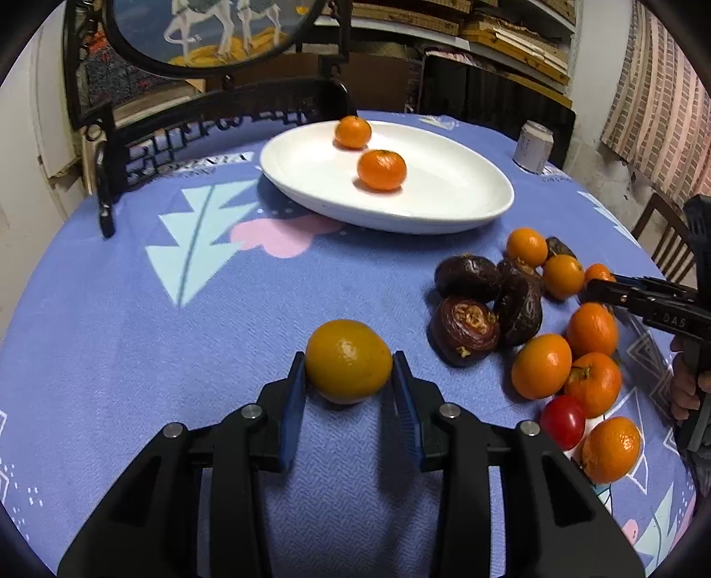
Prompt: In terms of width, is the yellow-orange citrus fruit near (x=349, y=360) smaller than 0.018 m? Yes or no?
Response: no

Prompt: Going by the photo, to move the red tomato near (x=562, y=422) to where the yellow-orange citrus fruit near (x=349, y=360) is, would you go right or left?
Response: left

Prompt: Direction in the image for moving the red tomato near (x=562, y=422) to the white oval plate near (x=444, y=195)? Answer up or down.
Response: up

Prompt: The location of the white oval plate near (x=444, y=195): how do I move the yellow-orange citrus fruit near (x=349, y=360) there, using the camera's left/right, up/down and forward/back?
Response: right 0.09 m, up 0.12 m, forward 0.15 m

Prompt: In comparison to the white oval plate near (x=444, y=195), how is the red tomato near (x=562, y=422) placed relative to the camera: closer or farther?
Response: closer

